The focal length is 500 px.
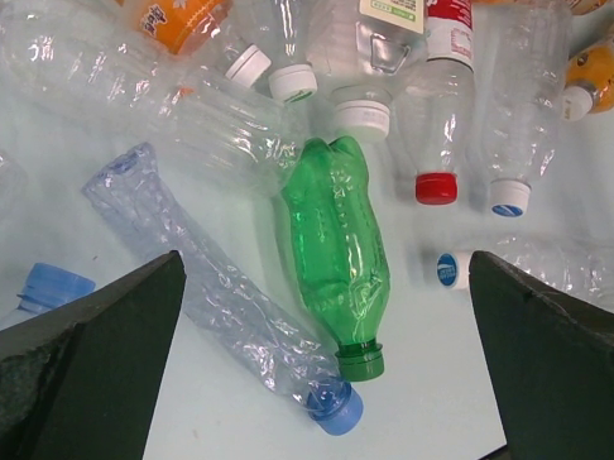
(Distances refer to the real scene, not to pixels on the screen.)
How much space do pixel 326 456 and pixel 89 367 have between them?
0.284 meters

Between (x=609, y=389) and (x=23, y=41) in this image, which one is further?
(x=23, y=41)

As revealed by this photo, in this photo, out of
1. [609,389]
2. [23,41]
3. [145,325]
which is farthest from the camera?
[23,41]

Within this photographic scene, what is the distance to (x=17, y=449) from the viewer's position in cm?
7.9

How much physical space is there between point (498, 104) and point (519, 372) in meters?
0.355

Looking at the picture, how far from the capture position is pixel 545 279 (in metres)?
0.441

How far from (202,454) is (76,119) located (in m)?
0.220

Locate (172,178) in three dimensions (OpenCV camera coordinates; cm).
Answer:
(-8.8, -3.4, 32.8)

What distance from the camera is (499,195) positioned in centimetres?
39.8

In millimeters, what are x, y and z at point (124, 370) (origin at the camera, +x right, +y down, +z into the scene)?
(-41, 32, 115)

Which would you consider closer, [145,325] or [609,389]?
[609,389]

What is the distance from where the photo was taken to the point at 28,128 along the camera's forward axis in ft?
0.974

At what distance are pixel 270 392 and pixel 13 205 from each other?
0.194 m

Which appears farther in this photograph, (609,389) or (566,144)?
(566,144)

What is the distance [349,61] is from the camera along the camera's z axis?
325 millimetres

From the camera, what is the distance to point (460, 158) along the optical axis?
37.9 cm

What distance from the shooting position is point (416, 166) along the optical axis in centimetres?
38.6

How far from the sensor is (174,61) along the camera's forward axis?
29.6cm

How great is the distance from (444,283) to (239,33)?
0.240m

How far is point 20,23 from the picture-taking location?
0.869 feet

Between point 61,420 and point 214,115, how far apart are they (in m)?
0.230

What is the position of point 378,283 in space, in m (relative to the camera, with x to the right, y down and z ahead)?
(0.047, 0.035, 0.326)

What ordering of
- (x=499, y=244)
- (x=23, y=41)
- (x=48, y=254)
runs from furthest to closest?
1. (x=499, y=244)
2. (x=48, y=254)
3. (x=23, y=41)
